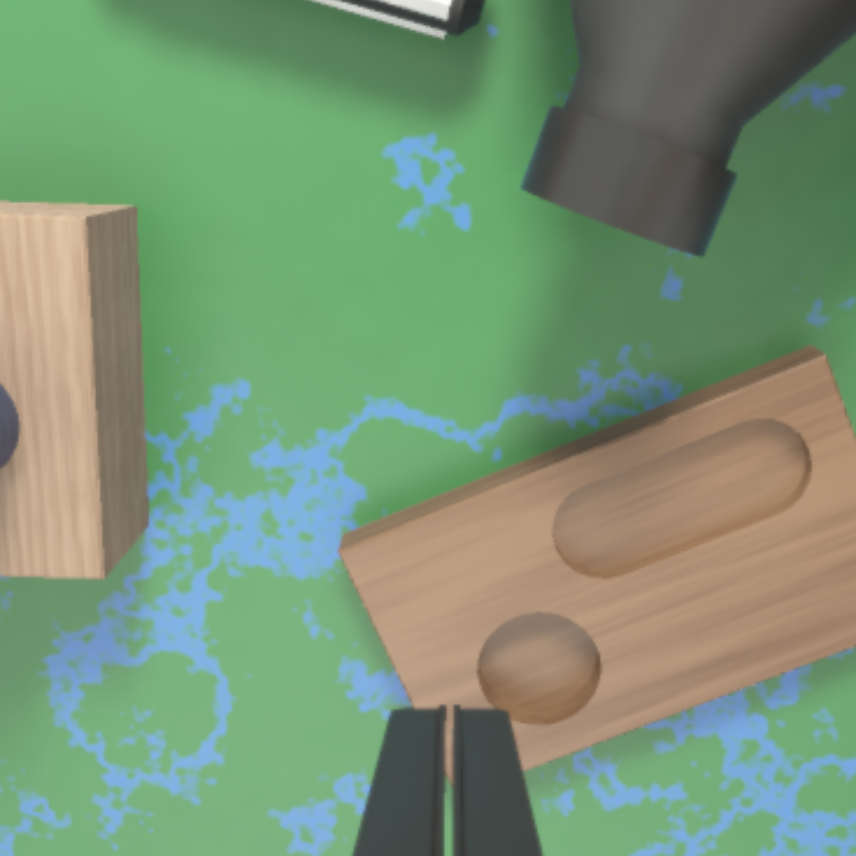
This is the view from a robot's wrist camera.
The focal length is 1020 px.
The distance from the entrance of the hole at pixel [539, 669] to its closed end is 0.3 inches.
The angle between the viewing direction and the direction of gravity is 17°.
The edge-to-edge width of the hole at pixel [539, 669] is 1.0 inches.
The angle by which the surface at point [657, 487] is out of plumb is 90°.
